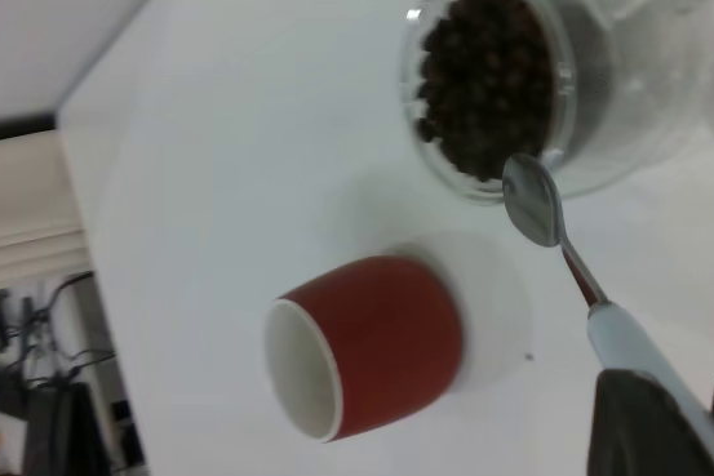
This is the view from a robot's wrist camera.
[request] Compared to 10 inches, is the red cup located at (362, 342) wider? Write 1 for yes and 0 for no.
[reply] 0
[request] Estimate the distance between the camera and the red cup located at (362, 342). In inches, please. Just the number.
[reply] 15.6
